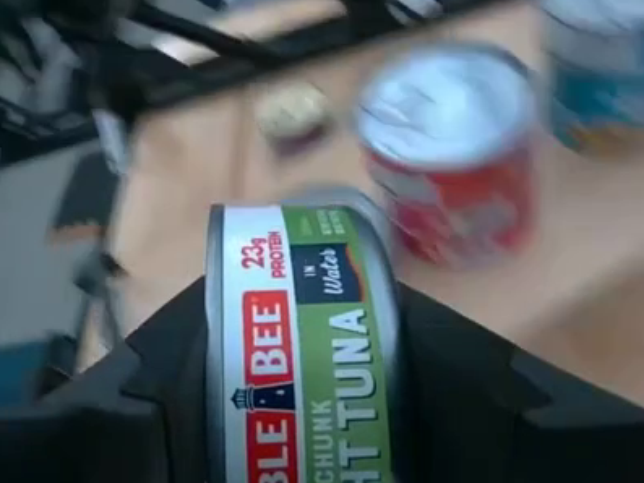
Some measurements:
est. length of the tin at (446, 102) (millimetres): 117
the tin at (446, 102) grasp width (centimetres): 7
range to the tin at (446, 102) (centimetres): 25
